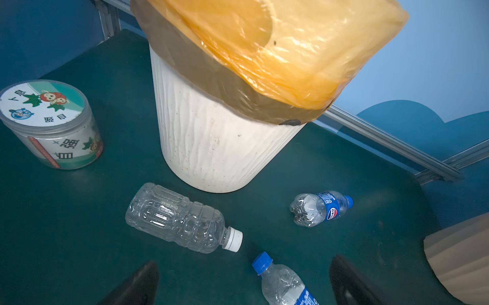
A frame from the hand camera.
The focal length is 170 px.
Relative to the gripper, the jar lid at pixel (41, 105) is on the left.
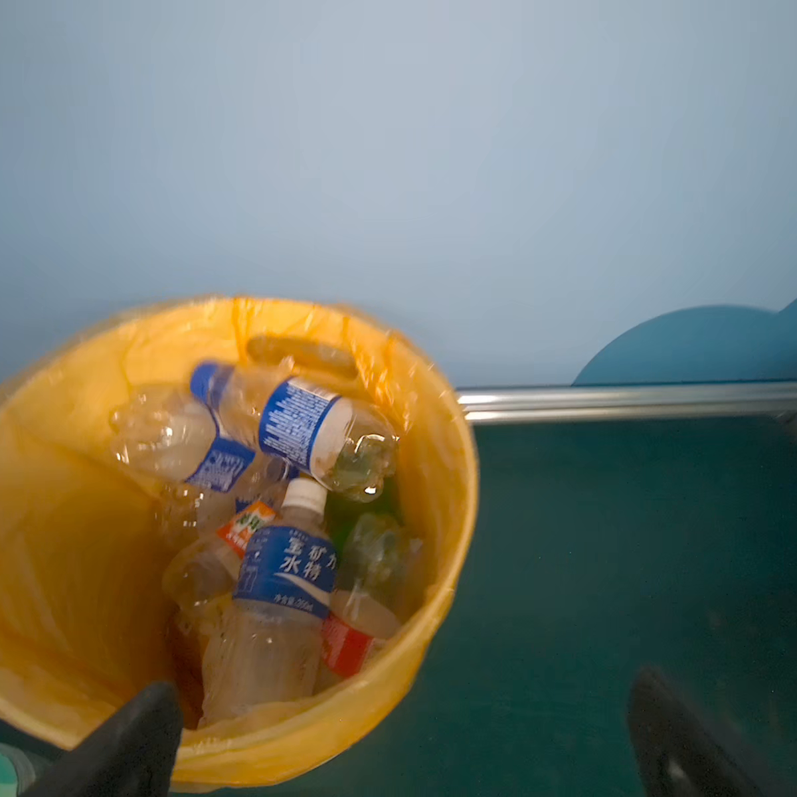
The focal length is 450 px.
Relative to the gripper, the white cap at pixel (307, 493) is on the left.
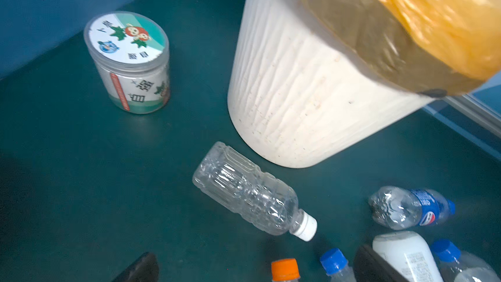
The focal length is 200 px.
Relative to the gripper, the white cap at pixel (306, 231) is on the right.
